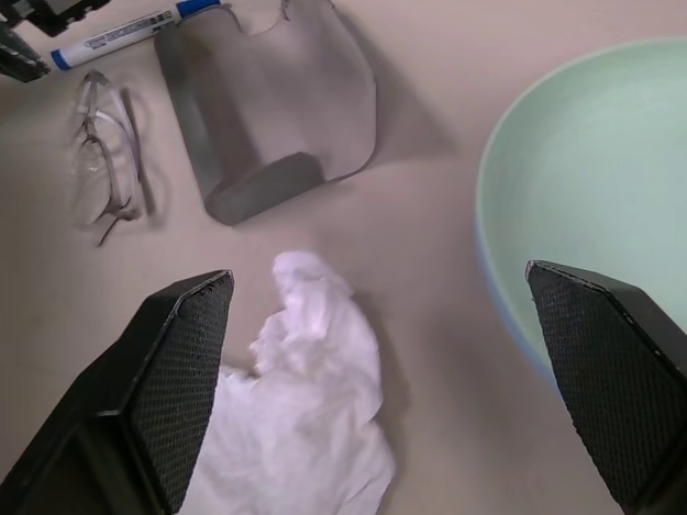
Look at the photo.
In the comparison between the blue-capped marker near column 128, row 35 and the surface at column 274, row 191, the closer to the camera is the surface at column 274, row 191.
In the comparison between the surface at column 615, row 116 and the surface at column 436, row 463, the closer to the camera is the surface at column 436, row 463.
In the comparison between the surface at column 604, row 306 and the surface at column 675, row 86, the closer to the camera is the surface at column 604, row 306.
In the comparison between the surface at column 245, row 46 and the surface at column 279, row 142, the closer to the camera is the surface at column 279, row 142.
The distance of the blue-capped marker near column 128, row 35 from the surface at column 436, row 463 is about 35.0 centimetres.
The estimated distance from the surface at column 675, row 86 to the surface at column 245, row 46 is 24.7 centimetres.
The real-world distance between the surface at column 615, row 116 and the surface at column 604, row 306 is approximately 18.2 centimetres.
